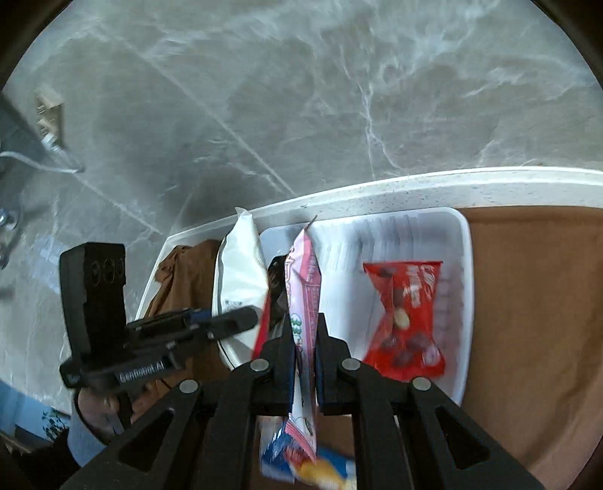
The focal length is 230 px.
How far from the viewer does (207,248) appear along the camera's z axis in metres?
0.442

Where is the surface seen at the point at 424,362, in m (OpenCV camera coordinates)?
(0.093, 0.079, 0.147)

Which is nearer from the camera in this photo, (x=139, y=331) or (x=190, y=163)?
(x=139, y=331)

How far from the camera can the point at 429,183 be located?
0.604ft

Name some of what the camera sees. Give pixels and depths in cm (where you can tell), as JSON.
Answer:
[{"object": "brown cloth", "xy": [528, 302]}, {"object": "table", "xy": [490, 185], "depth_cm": 14.8}]

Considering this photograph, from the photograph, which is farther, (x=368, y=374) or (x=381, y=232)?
(x=381, y=232)

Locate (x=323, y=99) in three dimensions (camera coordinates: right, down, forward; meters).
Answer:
(0.016, -0.125, 0.148)

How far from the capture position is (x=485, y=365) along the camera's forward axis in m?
0.133

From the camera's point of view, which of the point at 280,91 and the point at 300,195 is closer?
the point at 280,91

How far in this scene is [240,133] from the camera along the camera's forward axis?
0.652 feet

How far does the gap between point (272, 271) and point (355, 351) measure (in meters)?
0.133

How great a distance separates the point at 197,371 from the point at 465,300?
1.250ft

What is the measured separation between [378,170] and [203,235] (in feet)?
1.206

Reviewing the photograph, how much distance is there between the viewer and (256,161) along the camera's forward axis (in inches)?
9.23

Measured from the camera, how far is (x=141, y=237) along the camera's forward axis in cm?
50.0

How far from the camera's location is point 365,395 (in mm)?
62

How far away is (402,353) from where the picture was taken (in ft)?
0.488

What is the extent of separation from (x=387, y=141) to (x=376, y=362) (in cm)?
18.0
